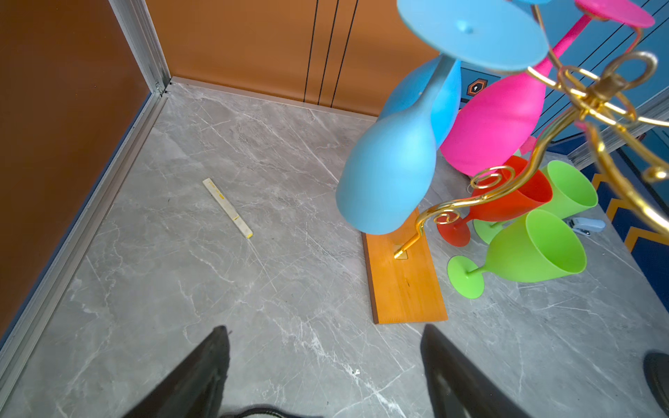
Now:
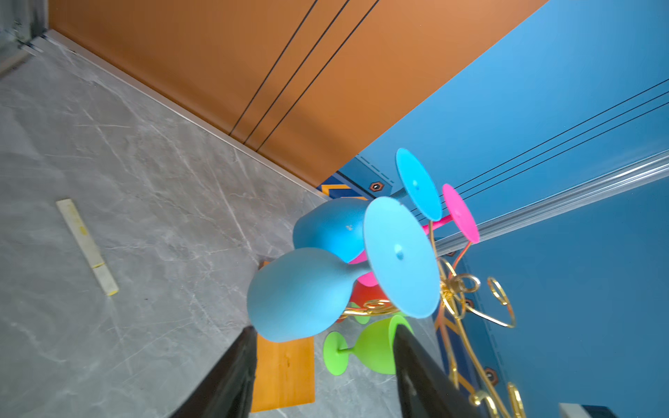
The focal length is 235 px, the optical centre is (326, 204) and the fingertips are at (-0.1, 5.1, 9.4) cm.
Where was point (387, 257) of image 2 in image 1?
[449, 31]
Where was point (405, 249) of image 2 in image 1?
[474, 24]
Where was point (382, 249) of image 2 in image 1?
[438, 24]
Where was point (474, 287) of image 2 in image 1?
[646, 72]
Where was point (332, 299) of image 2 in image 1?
[410, 148]
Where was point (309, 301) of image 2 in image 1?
[389, 166]
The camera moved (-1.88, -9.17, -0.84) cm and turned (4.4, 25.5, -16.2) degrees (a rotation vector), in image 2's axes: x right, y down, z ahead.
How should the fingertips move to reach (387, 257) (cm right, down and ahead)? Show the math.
Match in image 1: (449, 31)
Lens distortion: small
Corrected for the turn = (449, 31) rotated by (-4.4, -25.5, 16.2) degrees = (365, 99)
Parallax in y = 99 - 257 = -158 px
Pixels from centre = 99 - 204 = -105 px
Depth = (focal length * move down - pixels from centre * move ahead) / parallax = (235 * (-9.17) - (-105) * (-0.84)) / (-158) = (-2154.95 - 88.2) / (-158) = -2243.15 / (-158) = 14.2 cm
Right of the camera: about 3.7 cm
Down from the camera: about 3.0 cm
Offset = (right, down, depth) - fingertips = (3.7, 3.0, 14.2) - (-0.1, 5.1, 9.4) = (3.8, -2.1, 4.8) cm
Between the fingers? no
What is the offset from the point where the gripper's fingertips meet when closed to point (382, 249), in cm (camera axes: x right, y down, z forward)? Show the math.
Match in image 1: (438, 24)
Lens distortion: small
Corrected for the turn = (438, 24) rotated by (-4.4, -25.5, 16.2) degrees = (359, 89)
Parallax in y = 89 - 249 = -160 px
Pixels from centre = 89 - 204 = -115 px
Depth = (focal length * move down - pixels from centre * move ahead) / parallax = (235 * (-9.17) - (-115) * (-0.84)) / (-160) = (-2154.95 - 96.6) / (-160) = -2251.55 / (-160) = 14.1 cm
Right of the camera: about 3.3 cm
Down from the camera: about 2.5 cm
Offset = (right, down, depth) - fingertips = (3.3, 2.5, 14.1) - (-0.1, 5.1, 9.4) = (3.4, -2.6, 4.7) cm
Between the fingers? no
